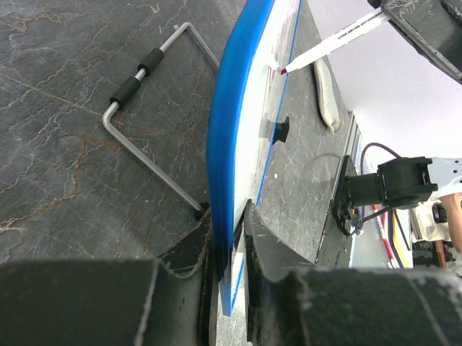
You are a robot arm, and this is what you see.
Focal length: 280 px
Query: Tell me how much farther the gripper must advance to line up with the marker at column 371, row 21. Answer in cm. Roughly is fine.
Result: 11 cm
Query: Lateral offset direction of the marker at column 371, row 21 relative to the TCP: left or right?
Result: right
